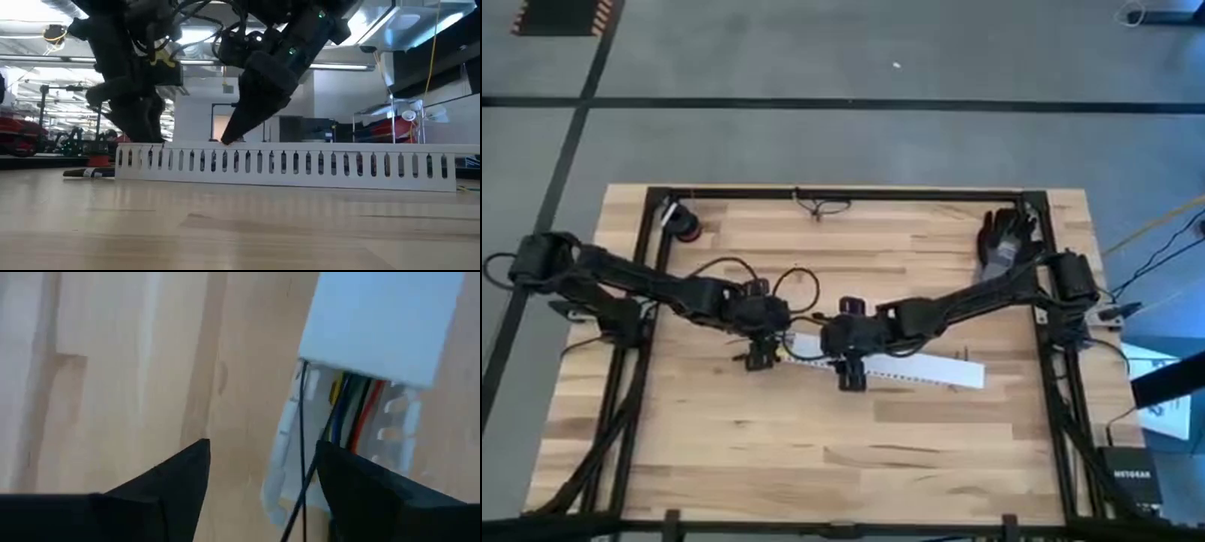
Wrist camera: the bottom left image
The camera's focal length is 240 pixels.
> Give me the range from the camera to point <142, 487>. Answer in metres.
0.062m
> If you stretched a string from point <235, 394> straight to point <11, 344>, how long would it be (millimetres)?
171mm
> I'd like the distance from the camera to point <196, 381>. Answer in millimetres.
161mm
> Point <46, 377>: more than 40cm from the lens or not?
nope
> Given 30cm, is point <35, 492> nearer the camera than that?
yep
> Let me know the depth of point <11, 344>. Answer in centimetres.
17.7cm
